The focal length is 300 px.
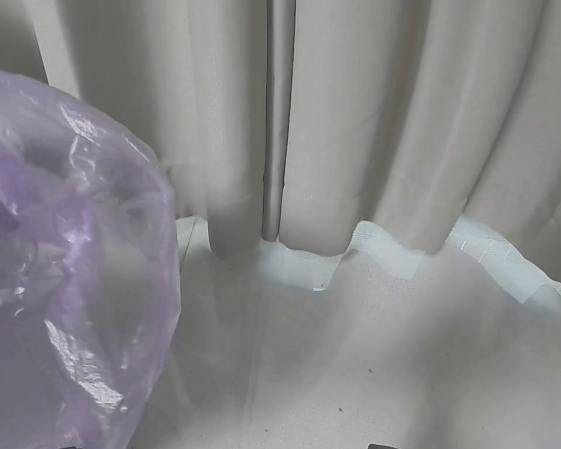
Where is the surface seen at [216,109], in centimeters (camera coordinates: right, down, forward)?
(-5.2, -10.1, 25.9)

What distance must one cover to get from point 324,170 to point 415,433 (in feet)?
0.868

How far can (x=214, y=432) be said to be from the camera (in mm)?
216

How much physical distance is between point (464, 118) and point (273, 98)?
7.62 inches

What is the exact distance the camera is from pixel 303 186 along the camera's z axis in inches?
12.64

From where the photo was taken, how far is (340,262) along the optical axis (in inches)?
15.87

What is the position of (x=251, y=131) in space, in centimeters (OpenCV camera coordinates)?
(-2.4, -8.5, 27.7)

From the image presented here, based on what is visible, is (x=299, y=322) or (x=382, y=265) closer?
(x=299, y=322)

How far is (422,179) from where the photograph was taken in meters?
0.355

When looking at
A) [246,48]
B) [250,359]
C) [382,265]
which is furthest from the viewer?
[382,265]

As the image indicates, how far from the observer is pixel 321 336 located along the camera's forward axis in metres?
0.311

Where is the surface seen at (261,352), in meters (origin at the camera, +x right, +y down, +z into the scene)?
(-0.016, 0.128, 0.287)

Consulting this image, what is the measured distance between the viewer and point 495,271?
0.434 meters

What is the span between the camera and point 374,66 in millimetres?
246

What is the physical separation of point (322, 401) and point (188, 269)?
0.221 m

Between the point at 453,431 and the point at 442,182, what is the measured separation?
260 millimetres

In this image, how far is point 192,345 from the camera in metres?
0.283

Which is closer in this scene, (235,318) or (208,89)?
(208,89)

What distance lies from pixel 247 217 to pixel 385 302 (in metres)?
0.194

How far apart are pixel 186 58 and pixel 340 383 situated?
0.337m

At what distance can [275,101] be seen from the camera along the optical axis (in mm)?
275

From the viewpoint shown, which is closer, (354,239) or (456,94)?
(456,94)

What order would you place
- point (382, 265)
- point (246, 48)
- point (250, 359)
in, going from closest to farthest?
point (246, 48), point (250, 359), point (382, 265)
